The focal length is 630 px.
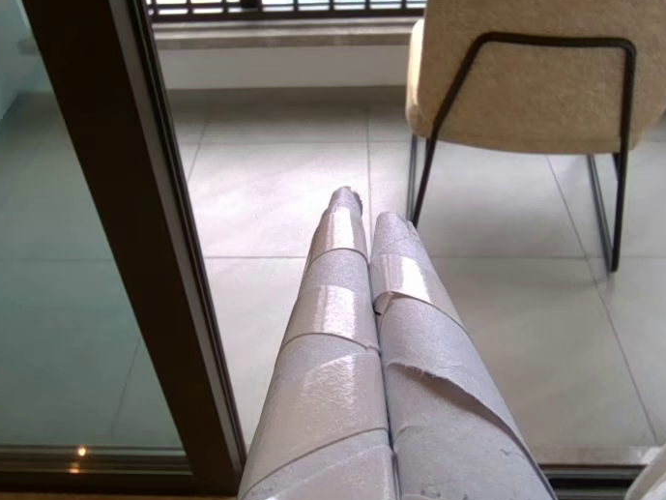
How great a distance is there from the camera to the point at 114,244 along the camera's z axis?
0.710 metres

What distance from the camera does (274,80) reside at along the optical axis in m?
2.170

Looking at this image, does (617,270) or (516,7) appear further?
(617,270)

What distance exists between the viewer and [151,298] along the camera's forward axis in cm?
76.9

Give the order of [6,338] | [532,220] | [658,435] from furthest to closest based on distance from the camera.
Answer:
[532,220]
[658,435]
[6,338]

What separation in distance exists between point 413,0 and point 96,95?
1.672m

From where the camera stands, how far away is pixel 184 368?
34.32 inches

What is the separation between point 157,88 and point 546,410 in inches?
40.78

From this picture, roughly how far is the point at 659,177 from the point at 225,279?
1.250 m

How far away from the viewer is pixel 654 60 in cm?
113.5

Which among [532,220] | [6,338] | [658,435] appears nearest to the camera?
[6,338]

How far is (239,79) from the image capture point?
7.105ft

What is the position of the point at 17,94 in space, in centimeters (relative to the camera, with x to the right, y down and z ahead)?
(-30.1, -14.7, 59.4)

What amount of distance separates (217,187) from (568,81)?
40.61 inches

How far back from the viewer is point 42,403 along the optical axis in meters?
0.983

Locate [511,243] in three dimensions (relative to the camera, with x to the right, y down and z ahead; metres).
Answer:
(0.458, -0.014, 1.650)

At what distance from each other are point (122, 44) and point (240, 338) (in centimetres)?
101.5

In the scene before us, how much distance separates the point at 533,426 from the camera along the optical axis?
4.175 ft

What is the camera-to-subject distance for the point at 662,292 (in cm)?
150.5

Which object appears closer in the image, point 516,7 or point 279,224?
point 516,7

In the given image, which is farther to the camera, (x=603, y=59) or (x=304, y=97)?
(x=304, y=97)

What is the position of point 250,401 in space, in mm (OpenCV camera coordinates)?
(-184, 334, 1355)

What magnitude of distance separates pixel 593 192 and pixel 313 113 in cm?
92.3
